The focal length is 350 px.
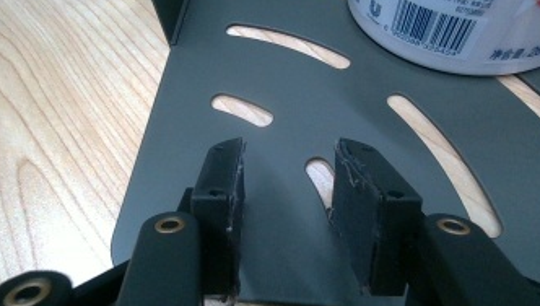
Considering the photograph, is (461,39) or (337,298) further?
(461,39)

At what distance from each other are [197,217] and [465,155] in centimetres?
9.2

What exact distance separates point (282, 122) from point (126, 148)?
0.058 metres

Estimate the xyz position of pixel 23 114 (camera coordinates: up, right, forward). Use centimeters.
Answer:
(1.5, -10.0, 13.8)

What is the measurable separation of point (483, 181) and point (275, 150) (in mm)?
65

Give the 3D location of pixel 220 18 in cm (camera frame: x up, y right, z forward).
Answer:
(6.1, -2.3, 16.0)

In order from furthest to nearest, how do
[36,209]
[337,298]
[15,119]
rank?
[15,119]
[36,209]
[337,298]

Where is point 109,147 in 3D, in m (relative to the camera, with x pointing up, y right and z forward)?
(0.002, -0.059, 0.127)

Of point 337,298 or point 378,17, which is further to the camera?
point 378,17

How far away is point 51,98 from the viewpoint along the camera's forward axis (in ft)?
0.466

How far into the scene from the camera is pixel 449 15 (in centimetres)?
11.3

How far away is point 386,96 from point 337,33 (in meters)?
0.038

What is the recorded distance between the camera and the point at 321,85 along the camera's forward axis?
13.6cm

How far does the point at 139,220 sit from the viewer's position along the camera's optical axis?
0.362 ft

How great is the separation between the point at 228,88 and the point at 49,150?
0.071 metres

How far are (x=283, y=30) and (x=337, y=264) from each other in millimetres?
101

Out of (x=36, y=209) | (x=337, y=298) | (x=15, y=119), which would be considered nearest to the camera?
(x=337, y=298)

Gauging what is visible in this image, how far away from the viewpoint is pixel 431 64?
0.430 feet

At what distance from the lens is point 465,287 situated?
51 millimetres

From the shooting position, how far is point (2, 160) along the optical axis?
0.416 ft

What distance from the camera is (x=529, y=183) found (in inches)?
4.34

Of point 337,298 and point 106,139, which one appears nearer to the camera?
point 337,298

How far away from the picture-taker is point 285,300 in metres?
0.096
